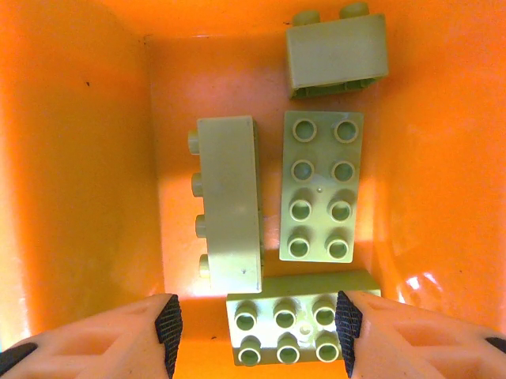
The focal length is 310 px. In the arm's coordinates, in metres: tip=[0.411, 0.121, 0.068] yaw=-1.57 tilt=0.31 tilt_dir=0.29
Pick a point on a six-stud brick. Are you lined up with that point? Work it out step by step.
Six-stud brick: at (292, 320)
Going straight down, the gripper lands at: (263, 280)
Offset right in the picture ~ 0.011 m
Offset up in the picture ~ -0.022 m
Picture right, in the arm's axes = (cos(yaw), sin(yaw)) = (cos(-1.57), sin(-1.57)) = (0.001, -1.000)
Picture up, in the arm's axes = (-sin(yaw), cos(yaw)) = (1.000, 0.001)
Move = offset right * picture right + offset up * picture up = 0.011 * (0.001, -1.000) + (-0.022) * (1.000, 0.001) = (-0.022, -0.011) m
Target = tip + move = (0.411, 0.121) + (-0.022, -0.011) = (0.389, 0.110) m
Distance to move = sqrt((-0.022)**2 + (-0.011)**2) = 0.025 m
Lined up (within 0.02 m)? 0.025 >= 0.02, so no
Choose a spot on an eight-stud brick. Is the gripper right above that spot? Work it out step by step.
Eight-stud brick: at (320, 185)
Going straight down, the gripper lands at: (263, 280)
Offset right in the picture ~ 0.023 m
Offset up in the picture ~ 0.032 m
Picture right, in the arm's axes = (cos(yaw), sin(yaw)) = (cos(-1.57), sin(-1.57)) = (0.001, -1.000)
Picture up, in the arm's axes = (-sin(yaw), cos(yaw)) = (1.000, 0.001)
Move = offset right * picture right + offset up * picture up = 0.023 * (0.001, -1.000) + 0.032 * (1.000, 0.001) = (0.032, -0.023) m
Target = tip + move = (0.411, 0.121) + (0.032, -0.023) = (0.443, 0.098) m
Distance to move = sqrt(0.032**2 + (-0.023)**2) = 0.039 m
Lined up (within 0.02 m)? 0.039 >= 0.02, so no
